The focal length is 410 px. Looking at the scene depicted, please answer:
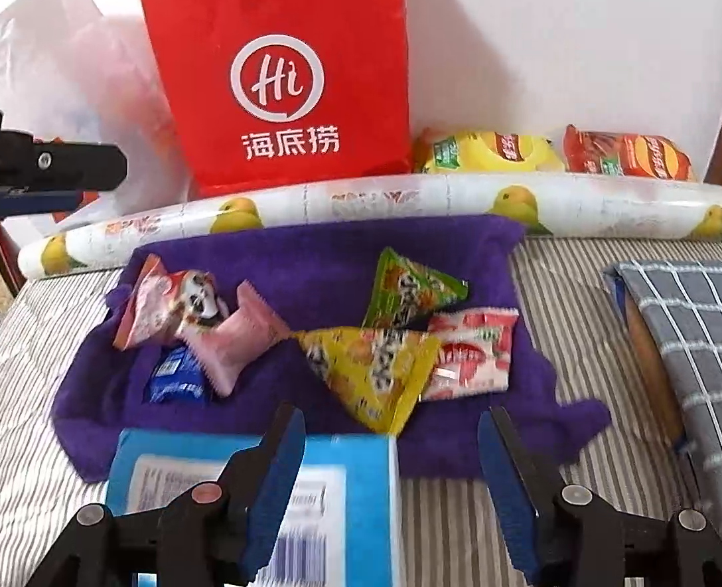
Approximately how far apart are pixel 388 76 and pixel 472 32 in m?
0.15

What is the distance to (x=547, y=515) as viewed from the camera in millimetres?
63

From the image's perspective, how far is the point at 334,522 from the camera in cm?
15.7

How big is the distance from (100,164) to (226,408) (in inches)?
7.43

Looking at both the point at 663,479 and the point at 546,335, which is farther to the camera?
the point at 546,335

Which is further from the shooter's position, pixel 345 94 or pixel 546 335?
pixel 345 94

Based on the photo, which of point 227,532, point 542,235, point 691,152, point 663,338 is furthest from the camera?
point 691,152

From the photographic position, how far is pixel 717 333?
22.7cm

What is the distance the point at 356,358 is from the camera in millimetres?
233

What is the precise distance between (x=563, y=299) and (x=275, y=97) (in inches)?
12.04

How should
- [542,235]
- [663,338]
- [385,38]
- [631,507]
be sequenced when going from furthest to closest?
[542,235] → [385,38] → [663,338] → [631,507]

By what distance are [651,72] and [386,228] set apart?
0.41 meters

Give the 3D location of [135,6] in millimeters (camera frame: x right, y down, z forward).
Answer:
(-275, -340, 341)

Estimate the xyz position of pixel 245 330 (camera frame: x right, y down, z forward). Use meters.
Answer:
(-0.080, 0.025, 0.275)

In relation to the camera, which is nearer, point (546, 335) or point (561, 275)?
point (546, 335)

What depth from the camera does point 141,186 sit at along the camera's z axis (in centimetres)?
38.6

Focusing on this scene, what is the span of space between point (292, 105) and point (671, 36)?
0.46 metres

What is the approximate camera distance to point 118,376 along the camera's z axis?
0.944 ft

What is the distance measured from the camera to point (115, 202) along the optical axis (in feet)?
1.24

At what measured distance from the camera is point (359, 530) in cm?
15.4

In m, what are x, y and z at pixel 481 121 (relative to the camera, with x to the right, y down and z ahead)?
(0.142, -0.210, 0.450)

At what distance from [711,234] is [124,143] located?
25.03 inches

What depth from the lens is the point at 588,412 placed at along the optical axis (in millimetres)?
191
